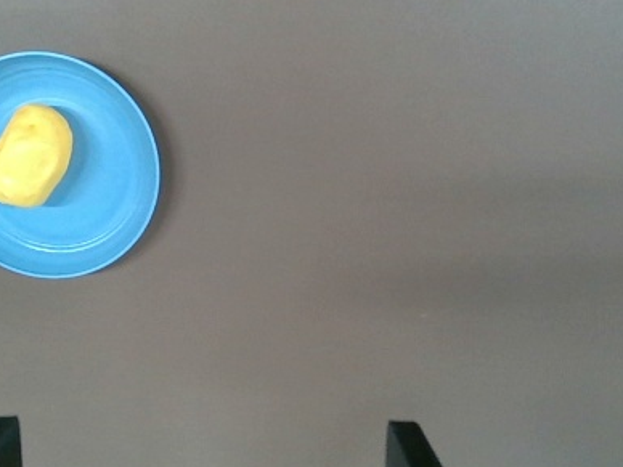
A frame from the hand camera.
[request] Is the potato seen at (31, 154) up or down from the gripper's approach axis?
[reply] up
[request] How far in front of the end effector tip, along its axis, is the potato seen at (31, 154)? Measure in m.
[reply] 0.345 metres
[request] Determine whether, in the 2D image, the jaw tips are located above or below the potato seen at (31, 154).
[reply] below
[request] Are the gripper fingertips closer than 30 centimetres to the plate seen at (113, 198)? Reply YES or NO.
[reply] NO
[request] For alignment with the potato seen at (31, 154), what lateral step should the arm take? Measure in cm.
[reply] left by 16.3 centimetres
